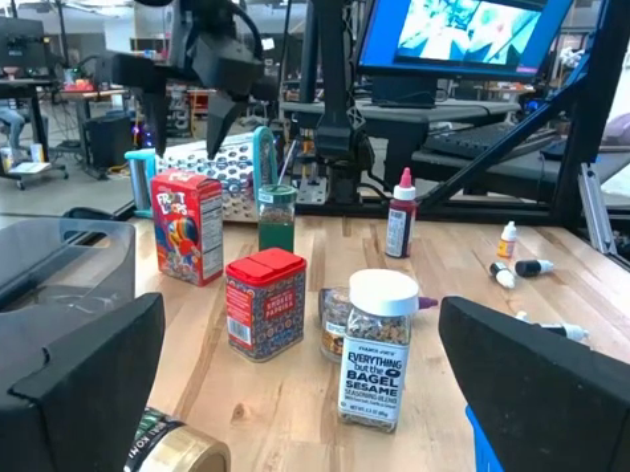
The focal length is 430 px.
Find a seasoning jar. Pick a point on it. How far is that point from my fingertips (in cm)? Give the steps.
Where the fingertips would meet: pixel (304, 312), depth ~ 11.0 cm
Seasoning jar: pixel (383, 291), depth ~ 29.9 cm
Ahead = object depth - fingertip depth = 29.9 - 11.0 = 18.9 cm
Right of the fingertips ~ 7.3 cm
Down from the fingertips ~ 1.8 cm
Distance = sqrt(ahead**2 + right**2 + down**2) = sqrt(18.9**2 + 7.3**2 + 1.8**2) = 20.3 cm
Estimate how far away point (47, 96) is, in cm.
369.7
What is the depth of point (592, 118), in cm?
66.8
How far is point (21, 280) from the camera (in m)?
0.489
